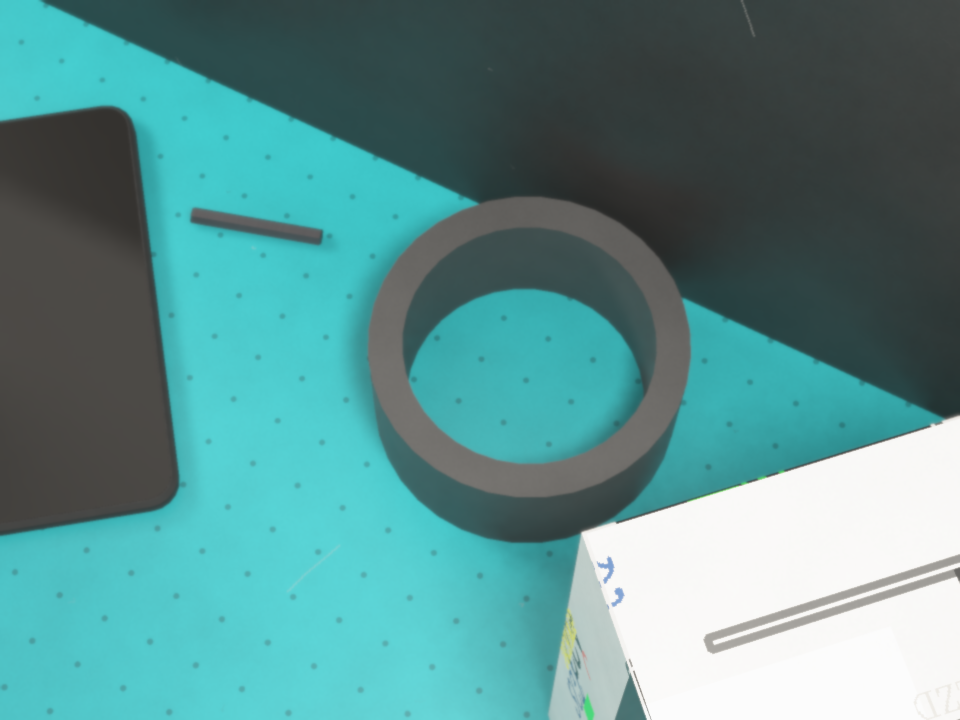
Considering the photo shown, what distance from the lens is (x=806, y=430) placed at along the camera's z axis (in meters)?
0.65

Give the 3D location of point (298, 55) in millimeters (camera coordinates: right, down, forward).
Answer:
(-57, -96, 646)

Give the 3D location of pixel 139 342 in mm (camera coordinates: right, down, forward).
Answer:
(-109, -6, 652)

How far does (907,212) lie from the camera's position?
550mm

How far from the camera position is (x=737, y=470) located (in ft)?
2.12

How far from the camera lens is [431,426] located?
60.0 cm

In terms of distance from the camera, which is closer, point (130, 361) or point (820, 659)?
point (820, 659)

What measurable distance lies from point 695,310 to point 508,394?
68 mm

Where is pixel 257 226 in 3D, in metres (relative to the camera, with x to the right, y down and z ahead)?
(-0.073, -0.044, 0.670)

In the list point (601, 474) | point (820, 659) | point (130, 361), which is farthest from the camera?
point (130, 361)

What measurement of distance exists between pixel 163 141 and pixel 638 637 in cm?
32.3

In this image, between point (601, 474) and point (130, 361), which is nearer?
point (601, 474)

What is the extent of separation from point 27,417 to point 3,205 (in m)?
0.07

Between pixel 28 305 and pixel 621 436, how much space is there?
19.9cm

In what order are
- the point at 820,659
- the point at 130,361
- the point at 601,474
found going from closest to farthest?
the point at 820,659, the point at 601,474, the point at 130,361

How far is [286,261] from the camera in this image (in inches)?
26.44

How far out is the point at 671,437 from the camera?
25.59 inches

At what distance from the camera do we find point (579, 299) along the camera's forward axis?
0.67 m

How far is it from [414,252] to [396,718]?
141 mm

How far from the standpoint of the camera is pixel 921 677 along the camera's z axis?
1.392ft

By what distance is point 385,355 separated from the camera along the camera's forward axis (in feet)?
2.00

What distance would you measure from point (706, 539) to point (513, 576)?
204mm
